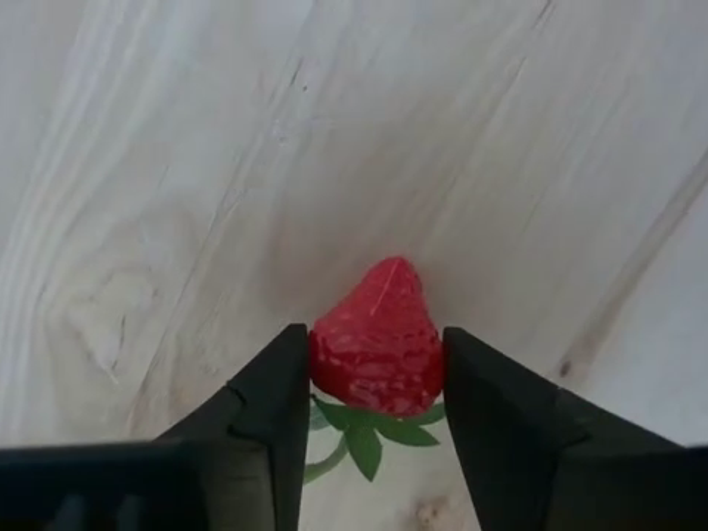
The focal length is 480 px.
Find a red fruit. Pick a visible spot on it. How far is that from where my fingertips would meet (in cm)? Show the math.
Where the fingertips would meet: pixel (385, 353), depth ~ 11.0 cm
Red fruit: pixel (375, 363), depth ~ 9.6 cm
Forward = object depth - fingertip depth = 9.6 - 11.0 = -1.4 cm
Right of the fingertips ~ -0.3 cm
Down from the fingertips ~ 0.0 cm
Distance = sqrt(forward**2 + right**2 + down**2) = sqrt((-1.4)**2 + (-0.3)**2 + 0.0**2) = 1.4 cm
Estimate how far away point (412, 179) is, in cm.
11.1
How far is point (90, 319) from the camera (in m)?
0.125
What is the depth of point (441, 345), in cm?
10.4
